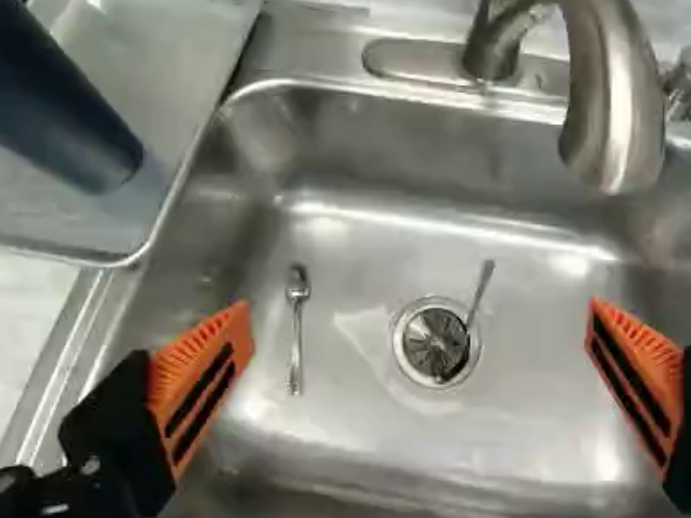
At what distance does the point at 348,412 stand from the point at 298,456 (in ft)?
0.219

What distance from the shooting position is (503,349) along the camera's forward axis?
50.7 cm

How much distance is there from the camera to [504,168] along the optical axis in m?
0.448

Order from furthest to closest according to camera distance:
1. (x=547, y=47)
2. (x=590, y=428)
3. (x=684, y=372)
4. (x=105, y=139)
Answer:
(x=590, y=428), (x=547, y=47), (x=105, y=139), (x=684, y=372)

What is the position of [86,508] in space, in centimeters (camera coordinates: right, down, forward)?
(-5.7, 5.5, 11.1)

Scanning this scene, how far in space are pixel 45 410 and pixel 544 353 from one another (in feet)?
1.560

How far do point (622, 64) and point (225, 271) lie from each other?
394mm

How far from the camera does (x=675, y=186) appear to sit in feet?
1.236

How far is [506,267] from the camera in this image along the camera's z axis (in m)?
0.525

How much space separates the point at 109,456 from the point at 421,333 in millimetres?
442

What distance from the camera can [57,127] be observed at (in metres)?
0.312

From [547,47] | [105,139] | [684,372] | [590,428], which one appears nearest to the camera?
[684,372]

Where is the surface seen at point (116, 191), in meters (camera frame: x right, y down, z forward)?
(-0.192, -0.059, 0.391)

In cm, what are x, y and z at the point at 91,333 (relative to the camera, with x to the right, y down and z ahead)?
(-19.1, 5.5, 36.8)

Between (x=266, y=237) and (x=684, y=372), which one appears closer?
(x=684, y=372)

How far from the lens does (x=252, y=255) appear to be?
533mm

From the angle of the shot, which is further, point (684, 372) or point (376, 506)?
point (376, 506)

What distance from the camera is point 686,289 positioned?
15.35 inches

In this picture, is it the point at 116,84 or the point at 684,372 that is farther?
the point at 116,84

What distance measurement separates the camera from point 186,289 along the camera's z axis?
39.7 cm

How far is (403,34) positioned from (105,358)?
15.60 inches

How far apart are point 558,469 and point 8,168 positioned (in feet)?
1.978

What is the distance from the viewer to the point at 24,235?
39.4 cm
